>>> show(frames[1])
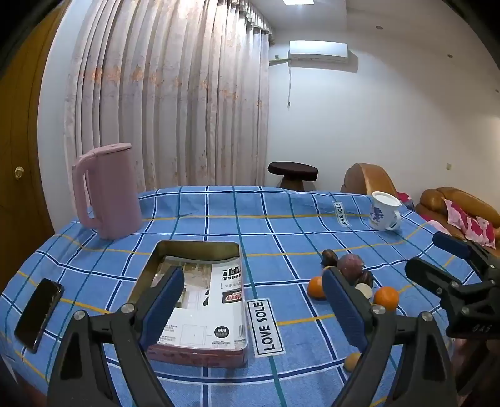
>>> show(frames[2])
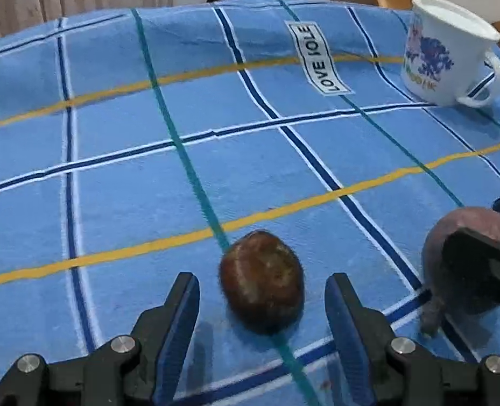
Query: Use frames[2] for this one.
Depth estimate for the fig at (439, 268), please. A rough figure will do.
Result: 0.11 m.
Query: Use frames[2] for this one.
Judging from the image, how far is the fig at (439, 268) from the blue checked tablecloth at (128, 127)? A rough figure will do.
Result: 0.22 m.
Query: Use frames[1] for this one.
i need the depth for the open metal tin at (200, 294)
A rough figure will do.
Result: 0.27 m.
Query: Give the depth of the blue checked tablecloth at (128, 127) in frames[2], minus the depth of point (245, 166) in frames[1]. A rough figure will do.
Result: -2.07 m.
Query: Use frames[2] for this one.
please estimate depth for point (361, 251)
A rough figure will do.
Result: 0.16 m.
